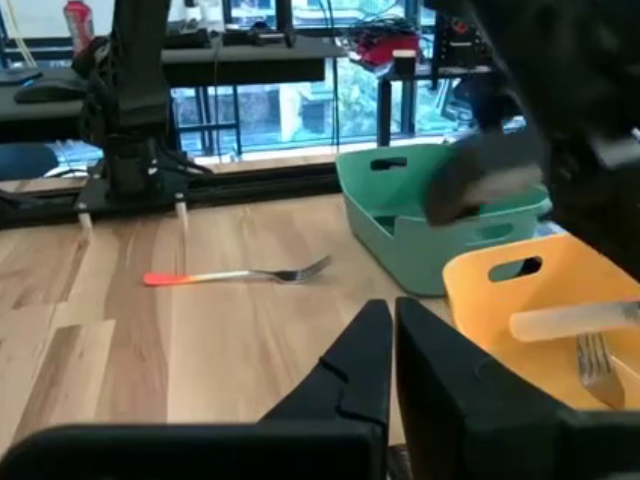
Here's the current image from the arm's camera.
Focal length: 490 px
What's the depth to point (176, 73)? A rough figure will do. Somewhere near 90 centimetres.
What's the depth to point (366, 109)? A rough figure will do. Somewhere near 321 centimetres.
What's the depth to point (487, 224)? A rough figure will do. Somewhere near 38 centimetres.
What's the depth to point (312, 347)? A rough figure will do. Somewhere near 37 centimetres.
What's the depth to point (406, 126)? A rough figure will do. Somewhere near 350 centimetres.
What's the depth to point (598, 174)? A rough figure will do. Somewhere near 19 centimetres.
